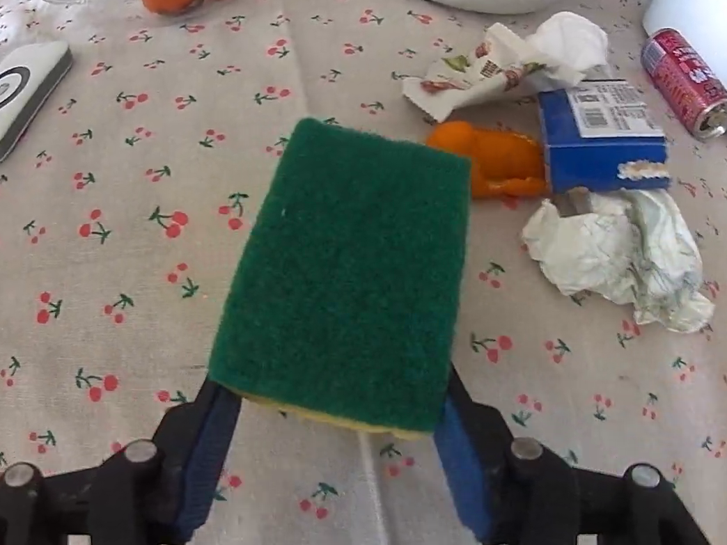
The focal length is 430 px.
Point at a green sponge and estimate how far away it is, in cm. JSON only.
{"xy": [340, 314], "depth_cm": 10.3}
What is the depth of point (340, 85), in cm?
21.4
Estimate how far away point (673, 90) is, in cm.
23.3
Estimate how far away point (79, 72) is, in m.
0.212
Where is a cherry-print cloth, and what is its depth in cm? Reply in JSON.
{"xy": [69, 283], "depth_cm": 15.4}
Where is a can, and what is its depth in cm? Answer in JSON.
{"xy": [676, 69], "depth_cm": 22.2}
